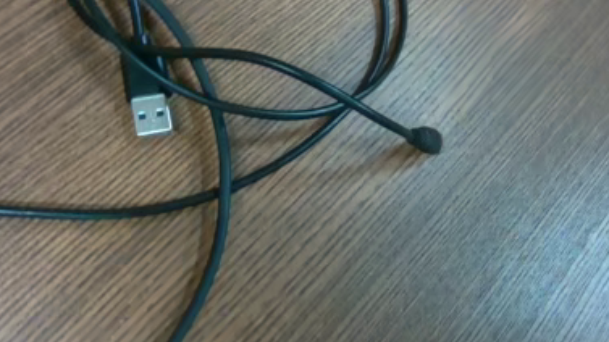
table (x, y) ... [596, 145]
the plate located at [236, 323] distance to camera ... plate not found
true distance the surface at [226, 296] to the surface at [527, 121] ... 15.6 cm
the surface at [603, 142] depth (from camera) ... 24.9 cm
